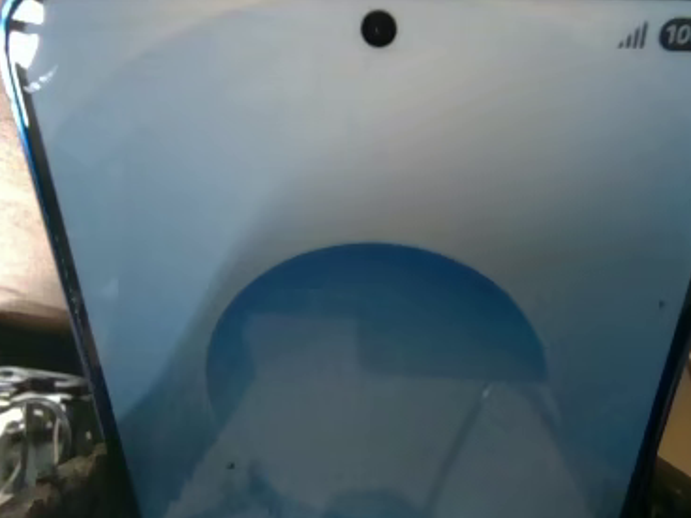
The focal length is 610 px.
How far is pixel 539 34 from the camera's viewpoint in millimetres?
56

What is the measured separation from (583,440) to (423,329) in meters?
0.027

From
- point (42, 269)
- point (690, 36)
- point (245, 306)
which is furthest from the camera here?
point (42, 269)

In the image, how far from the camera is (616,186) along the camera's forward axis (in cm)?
6.2

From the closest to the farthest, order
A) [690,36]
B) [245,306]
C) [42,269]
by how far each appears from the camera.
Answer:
[690,36] → [245,306] → [42,269]

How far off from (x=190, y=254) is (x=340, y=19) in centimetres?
3.1

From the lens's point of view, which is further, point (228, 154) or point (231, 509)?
point (231, 509)

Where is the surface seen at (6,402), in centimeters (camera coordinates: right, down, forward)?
(-23.7, 10.1, 44.2)

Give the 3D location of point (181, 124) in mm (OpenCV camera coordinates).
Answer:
(-17, -14, 65)

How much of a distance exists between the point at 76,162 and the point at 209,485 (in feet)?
0.162

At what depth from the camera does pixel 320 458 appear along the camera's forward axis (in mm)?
85

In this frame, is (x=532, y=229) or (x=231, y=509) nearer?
(x=532, y=229)

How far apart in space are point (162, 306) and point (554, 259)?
0.154ft

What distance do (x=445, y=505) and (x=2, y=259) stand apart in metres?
0.311

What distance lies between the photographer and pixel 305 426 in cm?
8.3

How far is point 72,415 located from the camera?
0.480 m

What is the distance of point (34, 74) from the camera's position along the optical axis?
2.53 inches

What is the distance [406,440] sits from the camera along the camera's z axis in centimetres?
8.2

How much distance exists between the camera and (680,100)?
0.057 metres

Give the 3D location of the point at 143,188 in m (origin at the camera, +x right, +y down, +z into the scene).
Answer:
(-0.022, -0.008, 0.069)

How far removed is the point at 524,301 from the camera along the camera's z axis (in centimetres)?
7.0

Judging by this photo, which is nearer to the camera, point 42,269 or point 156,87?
point 156,87
